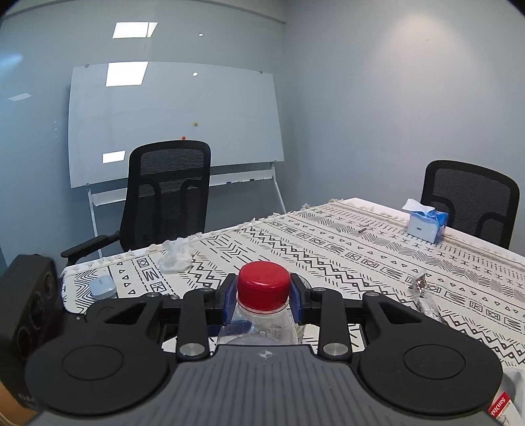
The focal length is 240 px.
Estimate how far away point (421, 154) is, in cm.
156.4
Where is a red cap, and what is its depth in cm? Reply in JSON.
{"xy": [263, 283], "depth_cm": 11.7}
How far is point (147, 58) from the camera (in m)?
1.585
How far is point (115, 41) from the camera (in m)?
1.356
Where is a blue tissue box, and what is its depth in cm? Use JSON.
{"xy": [429, 226], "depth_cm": 63.8}
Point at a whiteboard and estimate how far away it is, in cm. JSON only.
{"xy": [232, 104], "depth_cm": 209.7}
